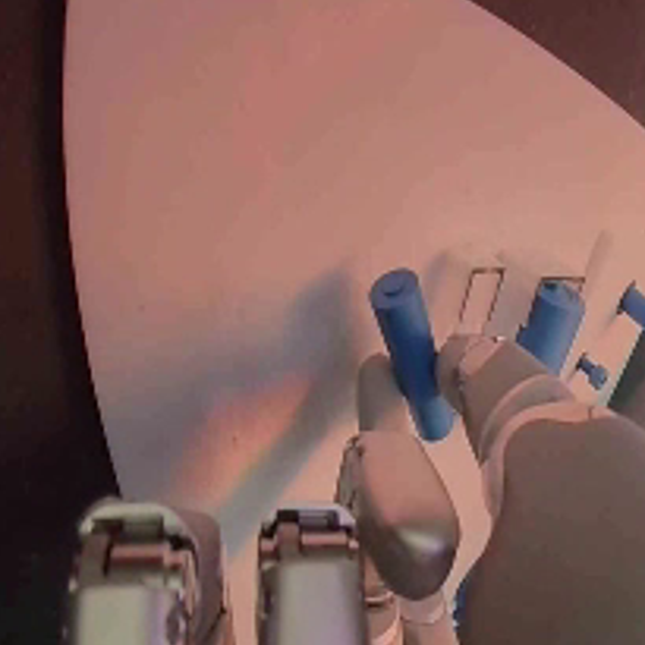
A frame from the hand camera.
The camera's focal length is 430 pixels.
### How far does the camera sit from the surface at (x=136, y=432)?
4.6 in

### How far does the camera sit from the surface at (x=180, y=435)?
4.9 in

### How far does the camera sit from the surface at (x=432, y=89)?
4.9 in

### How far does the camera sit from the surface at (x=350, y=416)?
6.3 in

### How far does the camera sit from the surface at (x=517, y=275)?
6.1 in

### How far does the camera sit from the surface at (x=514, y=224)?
6.4 in

